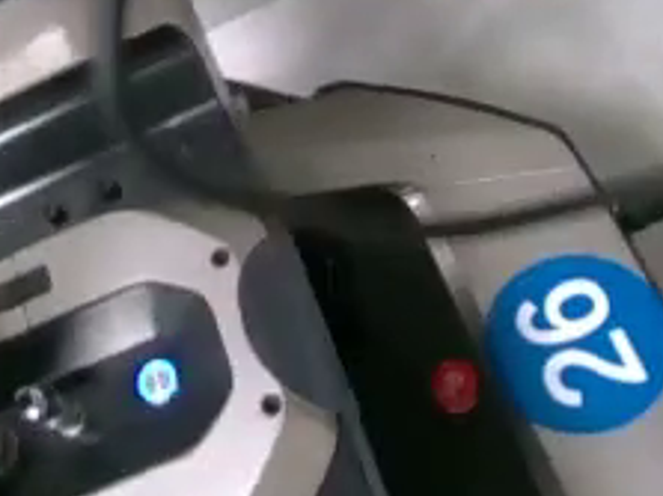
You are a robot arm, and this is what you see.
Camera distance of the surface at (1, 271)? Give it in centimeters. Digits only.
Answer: 36.5
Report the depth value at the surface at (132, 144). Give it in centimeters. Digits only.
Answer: 36.7
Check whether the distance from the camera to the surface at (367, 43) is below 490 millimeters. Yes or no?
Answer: no
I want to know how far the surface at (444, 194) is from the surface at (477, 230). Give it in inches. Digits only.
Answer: 1.1
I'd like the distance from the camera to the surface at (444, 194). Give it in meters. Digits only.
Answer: 0.562
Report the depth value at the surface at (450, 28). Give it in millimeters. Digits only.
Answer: 899
